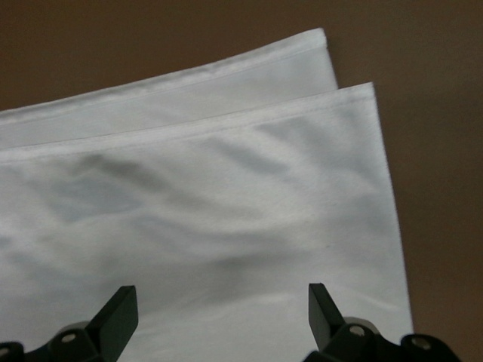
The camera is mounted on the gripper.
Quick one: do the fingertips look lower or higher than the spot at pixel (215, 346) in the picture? higher
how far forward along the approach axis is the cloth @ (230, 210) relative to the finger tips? about 4.9 cm
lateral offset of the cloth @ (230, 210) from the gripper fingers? right by 0.2 cm
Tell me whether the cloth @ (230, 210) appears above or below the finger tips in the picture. above
